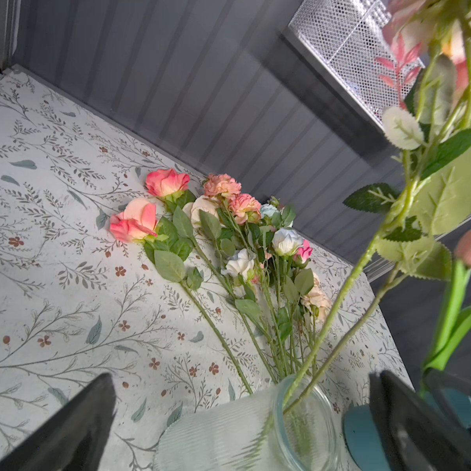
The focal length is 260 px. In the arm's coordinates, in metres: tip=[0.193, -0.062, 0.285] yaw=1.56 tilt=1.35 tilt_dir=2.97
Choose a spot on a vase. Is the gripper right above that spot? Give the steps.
Vase: pixel (242, 434)
Where the gripper would land: below the image
Gap right in the image ~ 0.099 m
Gap up in the image ~ 0.024 m
Image right, in the arm's axes = (cos(yaw), sin(yaw)) = (cos(1.56), sin(1.56)) = (0.011, 1.000)
Image up, in the arm's axes = (-sin(yaw), cos(yaw)) = (-1.000, 0.011)
Move = gap right * image right + gap up * image up = 0.099 * (0.011, 1.000) + 0.024 * (-1.000, 0.011) = (-0.023, 0.099) m
Goal = tip + move = (0.193, -0.062) + (-0.023, 0.099) = (0.170, 0.037) m
Length of the move = sqrt((-0.023)**2 + 0.099**2) = 0.102 m
Lined up (within 0.02 m)? 0.102 >= 0.02, so no
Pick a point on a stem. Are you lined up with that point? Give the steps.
Stem: pixel (187, 290)
Where the gripper would land: below the image
Gap right in the image ~ 0.079 m
Gap up in the image ~ 0.237 m
Image right, in the arm's axes = (cos(yaw), sin(yaw)) = (cos(1.56), sin(1.56)) = (0.011, 1.000)
Image up, in the arm's axes = (-sin(yaw), cos(yaw)) = (-1.000, 0.011)
Move = gap right * image right + gap up * image up = 0.079 * (0.011, 1.000) + 0.237 * (-1.000, 0.011) = (-0.236, 0.082) m
Goal = tip + move = (0.193, -0.062) + (-0.236, 0.082) = (-0.043, 0.020) m
Length of the move = sqrt((-0.236)**2 + 0.082**2) = 0.250 m
Lined up (within 0.02 m)? 0.250 >= 0.02, so no
